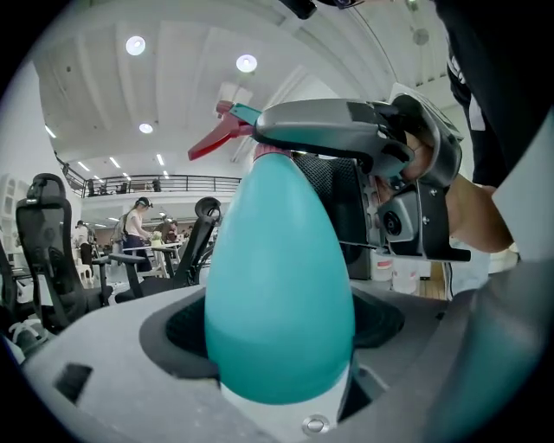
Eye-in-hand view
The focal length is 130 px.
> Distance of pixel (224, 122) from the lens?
4.3 in.
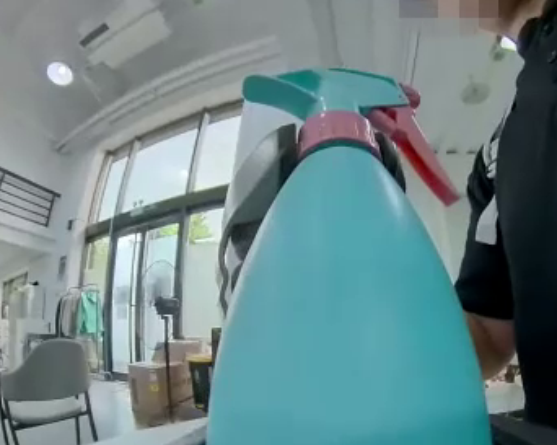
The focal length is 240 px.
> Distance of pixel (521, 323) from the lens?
6.2 in.
